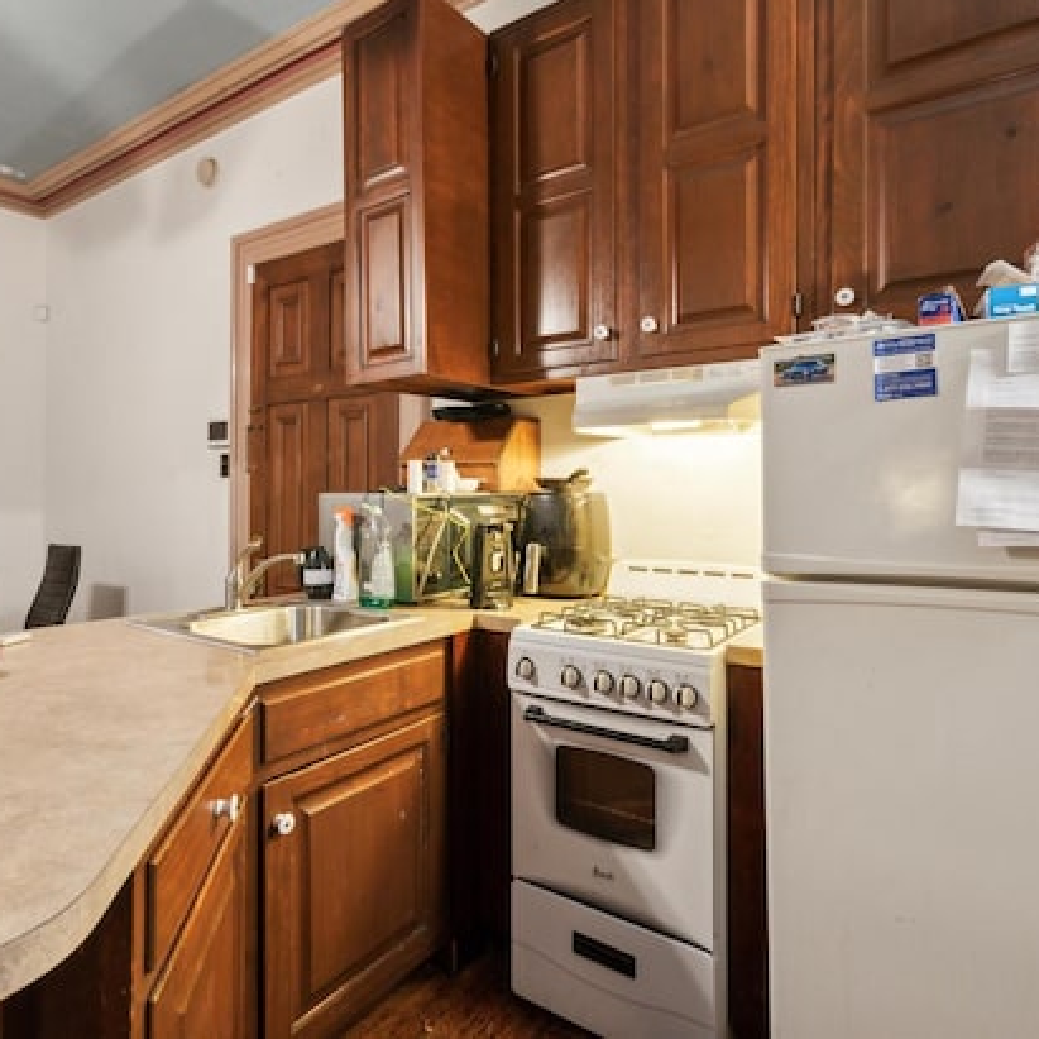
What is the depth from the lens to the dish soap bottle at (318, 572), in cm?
209.6
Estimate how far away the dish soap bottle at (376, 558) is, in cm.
196.6
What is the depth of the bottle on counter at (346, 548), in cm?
200.2
